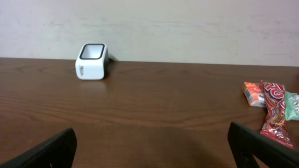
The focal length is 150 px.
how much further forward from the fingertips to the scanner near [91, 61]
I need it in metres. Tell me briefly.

Close to 0.365 metres.

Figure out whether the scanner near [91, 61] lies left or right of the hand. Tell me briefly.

Confirmed: left.

